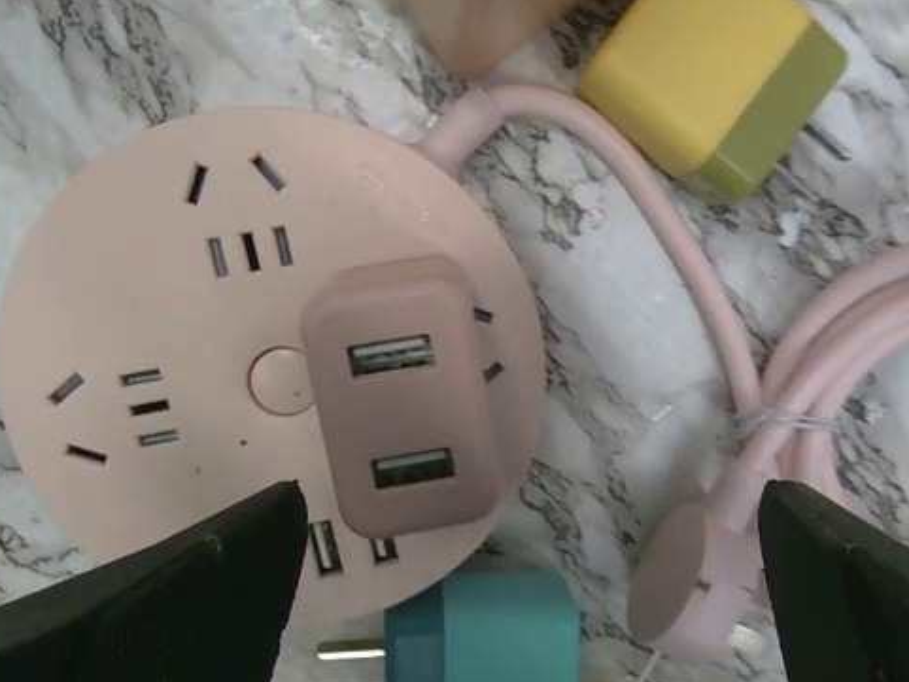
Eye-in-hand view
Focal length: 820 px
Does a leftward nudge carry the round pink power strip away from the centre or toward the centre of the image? Away from the centre.
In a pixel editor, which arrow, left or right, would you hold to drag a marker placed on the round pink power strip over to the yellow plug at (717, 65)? Right.
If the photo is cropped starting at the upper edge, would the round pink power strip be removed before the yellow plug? No.
